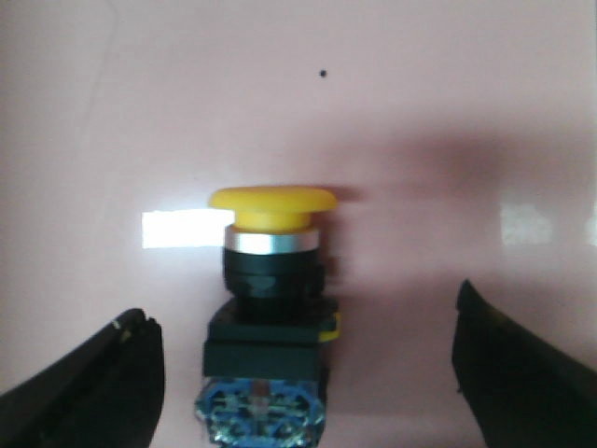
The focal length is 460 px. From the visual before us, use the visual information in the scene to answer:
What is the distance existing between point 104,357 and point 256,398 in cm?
6.2

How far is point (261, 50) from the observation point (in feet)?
0.55

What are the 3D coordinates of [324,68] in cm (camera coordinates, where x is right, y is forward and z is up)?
(1.0, 16.7, 5.2)

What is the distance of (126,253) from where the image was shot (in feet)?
0.57

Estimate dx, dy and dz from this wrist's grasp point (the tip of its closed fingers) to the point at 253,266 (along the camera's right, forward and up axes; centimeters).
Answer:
(-1.6, 2.2, 1.6)

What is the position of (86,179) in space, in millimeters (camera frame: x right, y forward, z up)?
(-79, 175, 13)

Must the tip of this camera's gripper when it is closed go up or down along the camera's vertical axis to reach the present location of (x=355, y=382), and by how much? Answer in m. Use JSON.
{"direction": "down", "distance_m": 0.029}

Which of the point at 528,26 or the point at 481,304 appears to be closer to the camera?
the point at 481,304

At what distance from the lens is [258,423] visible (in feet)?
0.46

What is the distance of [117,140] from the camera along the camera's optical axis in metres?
0.17

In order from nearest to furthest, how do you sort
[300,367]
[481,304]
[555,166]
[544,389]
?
[544,389], [481,304], [300,367], [555,166]

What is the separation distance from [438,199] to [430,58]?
5.0 cm

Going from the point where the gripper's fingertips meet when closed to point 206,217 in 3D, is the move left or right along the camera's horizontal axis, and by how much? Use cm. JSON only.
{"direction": "left", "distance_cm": 3.6}

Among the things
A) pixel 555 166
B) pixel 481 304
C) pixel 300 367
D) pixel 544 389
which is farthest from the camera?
pixel 555 166

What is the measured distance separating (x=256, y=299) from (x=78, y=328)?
3.13 inches

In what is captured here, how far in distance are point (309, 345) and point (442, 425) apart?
2.57 inches

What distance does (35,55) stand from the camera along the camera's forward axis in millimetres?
177

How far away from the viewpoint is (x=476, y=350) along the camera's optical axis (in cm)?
10.3

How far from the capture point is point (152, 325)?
11.8 cm

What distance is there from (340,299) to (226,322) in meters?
0.05

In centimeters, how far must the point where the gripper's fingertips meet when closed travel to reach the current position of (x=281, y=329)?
2.3

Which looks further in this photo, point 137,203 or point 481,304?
point 137,203

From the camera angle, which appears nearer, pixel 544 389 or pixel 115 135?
pixel 544 389

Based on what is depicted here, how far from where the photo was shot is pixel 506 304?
6.36 inches

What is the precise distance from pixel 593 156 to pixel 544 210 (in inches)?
0.94

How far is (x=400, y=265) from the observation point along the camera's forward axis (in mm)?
165

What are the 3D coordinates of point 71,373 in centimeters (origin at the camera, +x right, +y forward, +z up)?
(-4.0, 8.3, -2.9)
